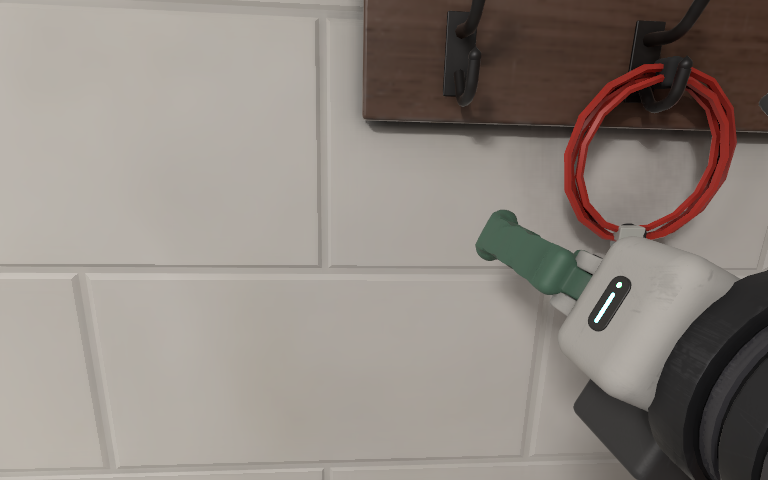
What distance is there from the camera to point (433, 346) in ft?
1.200

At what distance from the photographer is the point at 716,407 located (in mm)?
100

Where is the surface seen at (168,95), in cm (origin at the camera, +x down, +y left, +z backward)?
(-10.9, 16.2, -30.1)

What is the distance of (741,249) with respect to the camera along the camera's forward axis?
362 mm

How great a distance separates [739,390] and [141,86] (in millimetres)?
367

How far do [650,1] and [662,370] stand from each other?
0.298 meters

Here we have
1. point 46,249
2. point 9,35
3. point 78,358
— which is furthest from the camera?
point 78,358

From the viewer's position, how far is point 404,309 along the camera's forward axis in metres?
0.355

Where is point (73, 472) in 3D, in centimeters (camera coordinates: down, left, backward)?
(21.8, 29.2, -37.5)

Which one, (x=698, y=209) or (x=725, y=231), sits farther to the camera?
(x=725, y=231)

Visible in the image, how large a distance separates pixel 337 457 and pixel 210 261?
22.4 centimetres

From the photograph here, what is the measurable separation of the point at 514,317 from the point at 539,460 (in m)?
0.164

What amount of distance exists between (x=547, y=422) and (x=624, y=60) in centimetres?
32.9

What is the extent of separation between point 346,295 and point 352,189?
0.304 ft

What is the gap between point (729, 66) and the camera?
0.999 feet

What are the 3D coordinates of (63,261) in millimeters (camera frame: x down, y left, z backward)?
(18, 261, -325)

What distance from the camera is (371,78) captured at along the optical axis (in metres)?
0.290

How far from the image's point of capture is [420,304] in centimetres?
35.5

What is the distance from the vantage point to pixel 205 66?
0.298 m

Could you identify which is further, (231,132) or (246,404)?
(246,404)

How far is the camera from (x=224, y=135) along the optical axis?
0.310m

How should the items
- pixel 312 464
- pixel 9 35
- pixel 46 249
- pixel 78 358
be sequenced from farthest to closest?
pixel 312 464, pixel 78 358, pixel 46 249, pixel 9 35

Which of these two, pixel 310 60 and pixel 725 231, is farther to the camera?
pixel 725 231
